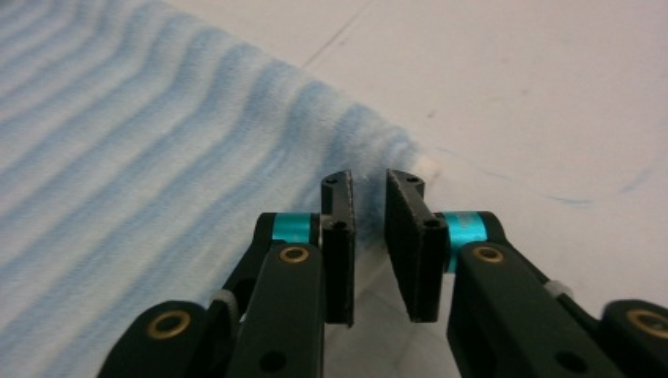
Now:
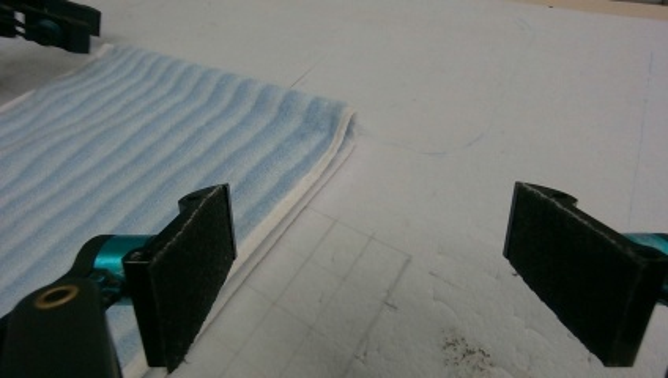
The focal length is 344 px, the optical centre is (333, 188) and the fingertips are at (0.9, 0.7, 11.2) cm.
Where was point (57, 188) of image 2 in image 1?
out of view
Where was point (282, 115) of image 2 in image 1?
[294, 130]
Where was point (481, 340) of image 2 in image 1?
out of view
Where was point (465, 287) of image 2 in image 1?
out of view
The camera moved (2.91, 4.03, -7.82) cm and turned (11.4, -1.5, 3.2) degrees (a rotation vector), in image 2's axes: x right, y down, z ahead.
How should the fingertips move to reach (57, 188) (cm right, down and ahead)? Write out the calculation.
Match in image 1: out of view, so can't triangulate
Depth: about 20.4 cm
Right of the camera: about -16.6 cm
Down from the camera: about 0.0 cm
Offset = (right, down, depth) - fingertips = (-16.6, 0.0, 20.4) - (0.9, 0.7, 11.2) = (-17.5, -0.7, 9.2) cm
Is that point where the fingertips would close? no
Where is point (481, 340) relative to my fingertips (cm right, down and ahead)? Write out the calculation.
Match in image 1: out of view, so can't triangulate
Depth: about 12.5 cm
Right of the camera = (x - centre x) * depth / focal length = (481 - 333) * 12.5 / 344 = 5.4 cm
Down from the camera = (y - centre y) * depth / focal length = (340 - 188) * 12.5 / 344 = 5.5 cm
Offset = (right, down, depth) - fingertips = (5.4, 5.5, 12.5) - (0.9, 0.7, 11.2) = (4.5, 4.8, 1.3) cm
Is that point where the fingertips would close? no
